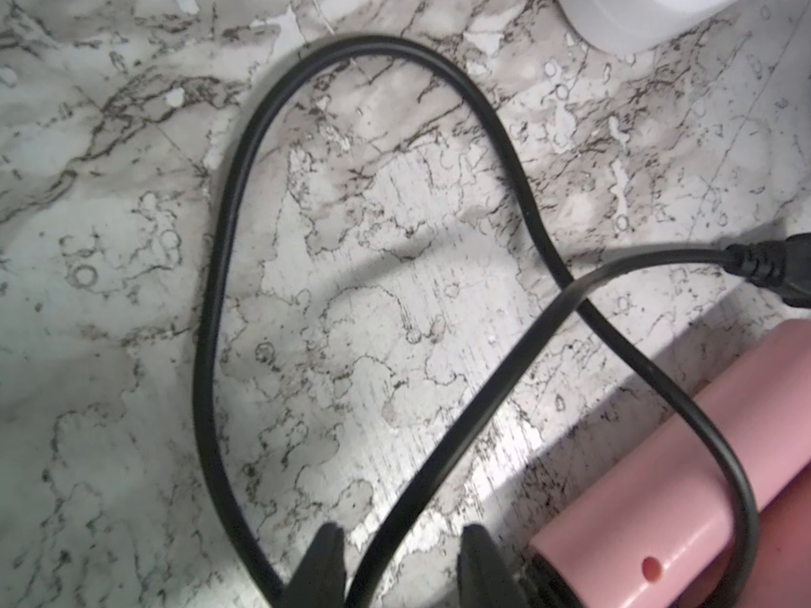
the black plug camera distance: 0.17 m.
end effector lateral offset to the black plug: Right by 0.15 m.
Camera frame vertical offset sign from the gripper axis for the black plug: Up.
